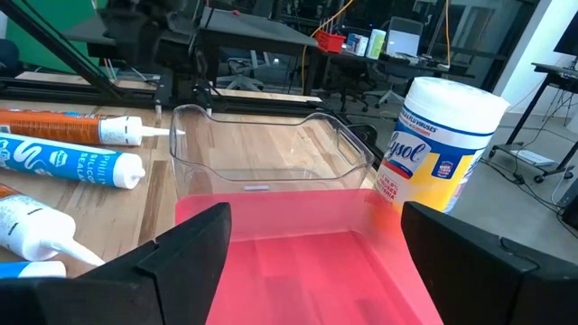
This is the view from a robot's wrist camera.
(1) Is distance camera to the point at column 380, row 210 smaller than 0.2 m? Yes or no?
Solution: No.
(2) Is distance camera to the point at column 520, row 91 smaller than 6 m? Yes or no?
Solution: Yes.
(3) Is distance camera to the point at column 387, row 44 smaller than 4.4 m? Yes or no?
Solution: Yes.
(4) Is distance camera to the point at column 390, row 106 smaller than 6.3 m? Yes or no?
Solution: Yes.
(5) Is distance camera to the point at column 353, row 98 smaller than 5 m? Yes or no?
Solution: Yes.
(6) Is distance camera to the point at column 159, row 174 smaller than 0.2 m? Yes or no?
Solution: No.
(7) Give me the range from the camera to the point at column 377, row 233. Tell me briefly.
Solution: Maybe 0.39 m.
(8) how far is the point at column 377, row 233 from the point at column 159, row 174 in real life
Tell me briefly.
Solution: Just about 0.32 m.
